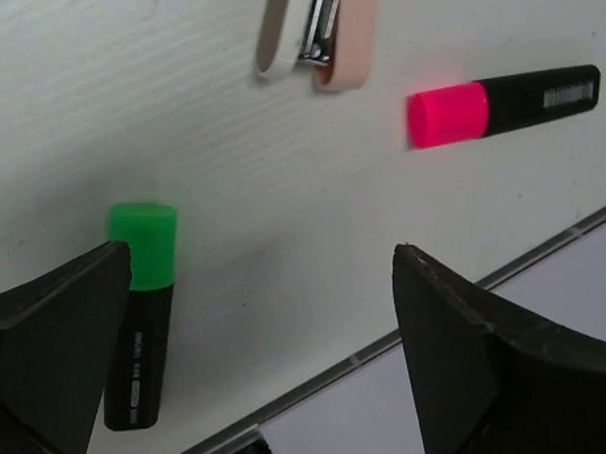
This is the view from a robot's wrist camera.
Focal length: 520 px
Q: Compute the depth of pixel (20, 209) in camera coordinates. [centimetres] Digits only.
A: 19.4
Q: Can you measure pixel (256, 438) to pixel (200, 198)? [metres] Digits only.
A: 0.135
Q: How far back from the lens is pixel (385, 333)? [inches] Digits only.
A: 11.1
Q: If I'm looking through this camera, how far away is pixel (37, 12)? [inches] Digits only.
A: 6.8
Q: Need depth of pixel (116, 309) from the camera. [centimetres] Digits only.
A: 14.1
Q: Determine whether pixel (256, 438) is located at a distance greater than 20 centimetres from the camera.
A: yes
